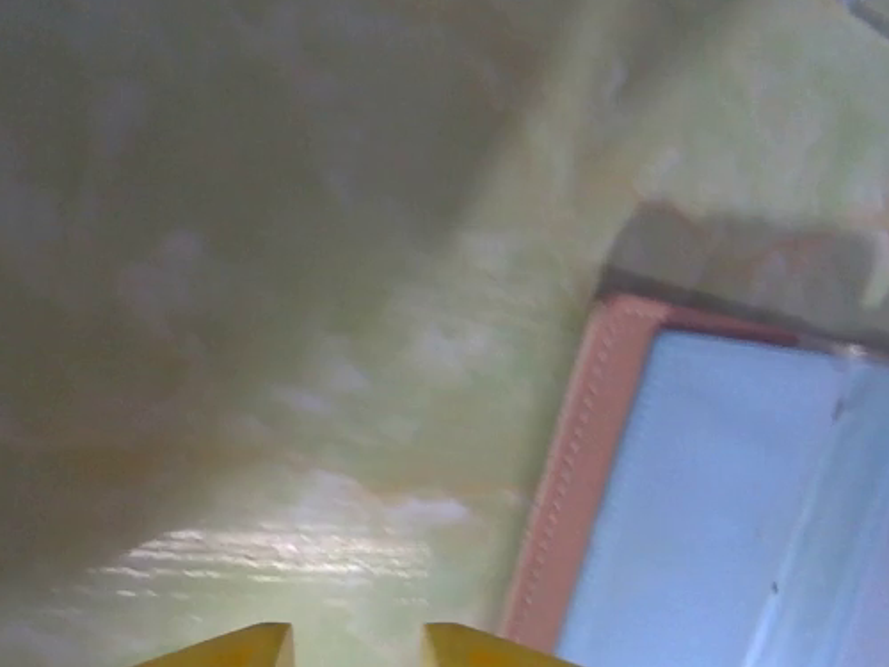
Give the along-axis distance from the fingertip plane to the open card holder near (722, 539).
0.05 m
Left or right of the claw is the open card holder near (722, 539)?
right
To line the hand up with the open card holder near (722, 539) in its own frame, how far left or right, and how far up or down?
0.08 m right and 0.03 m down
